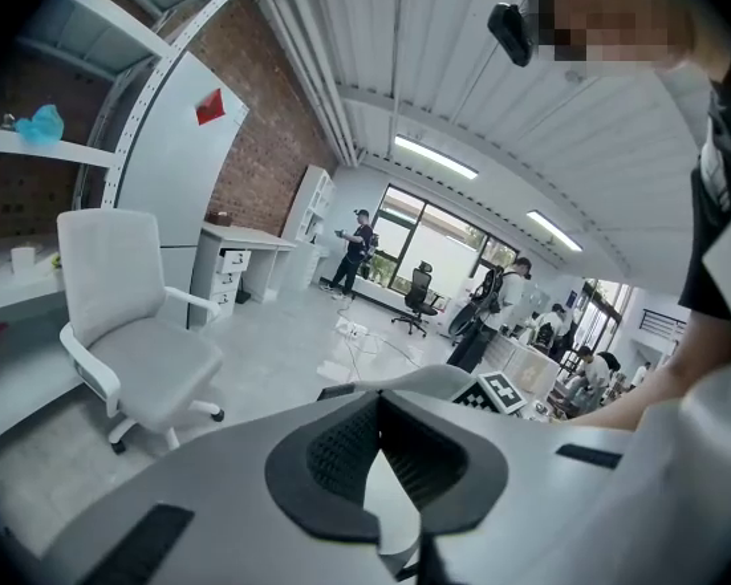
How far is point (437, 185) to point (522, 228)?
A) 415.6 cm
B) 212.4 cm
B

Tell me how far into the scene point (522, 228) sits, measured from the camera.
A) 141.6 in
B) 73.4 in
A

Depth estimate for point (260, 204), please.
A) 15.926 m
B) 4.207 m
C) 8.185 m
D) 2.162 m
D

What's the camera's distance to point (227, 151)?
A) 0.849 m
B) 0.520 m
A

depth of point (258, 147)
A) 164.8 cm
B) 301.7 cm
A

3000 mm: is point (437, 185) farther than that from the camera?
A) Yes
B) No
A

